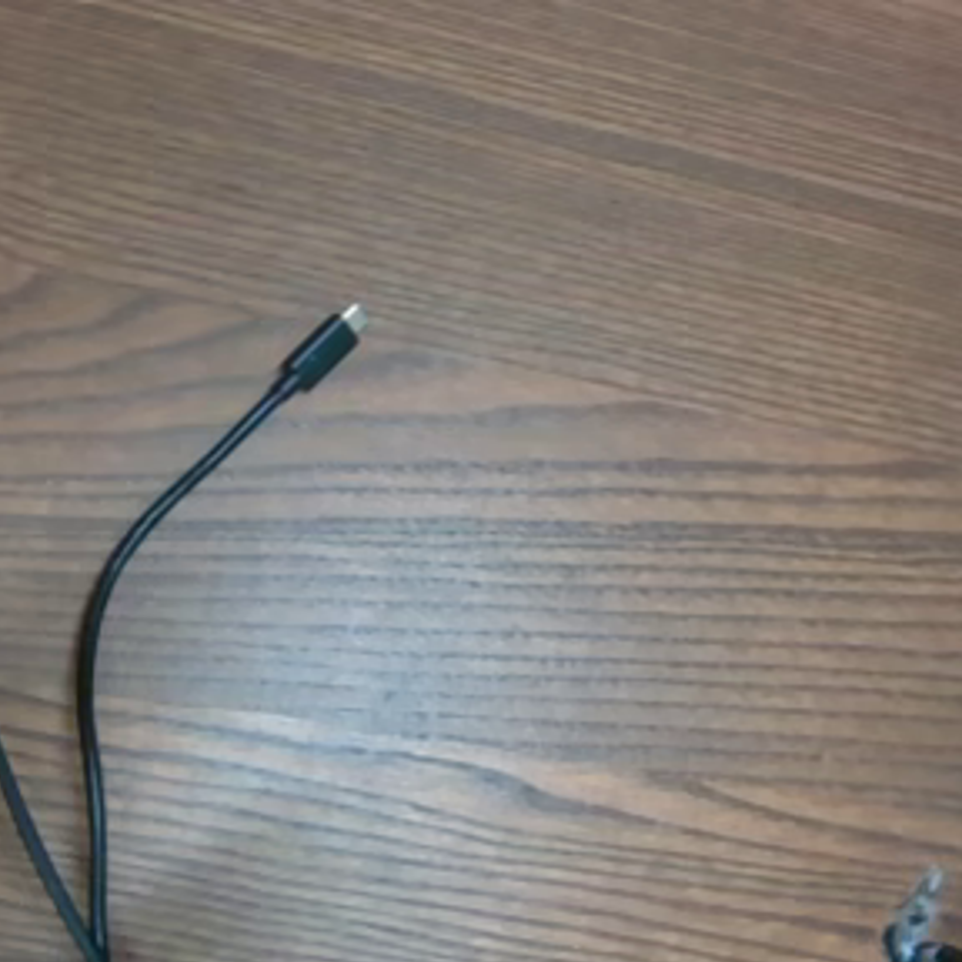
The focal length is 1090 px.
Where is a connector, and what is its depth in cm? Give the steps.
Position in the image: (318, 352)
Edges: (294, 378), (360, 312)
Size in the image = sqrt((360 - 294)^2 + (378 - 312)^2) = 93 px
True size: about 3.0 cm
Distance from the camera = focal length * true size / size in the image = 1090 * 3.0 / 93 = 35.2 cm
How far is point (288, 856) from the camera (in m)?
0.308
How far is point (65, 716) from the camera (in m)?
0.301
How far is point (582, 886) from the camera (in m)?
0.325
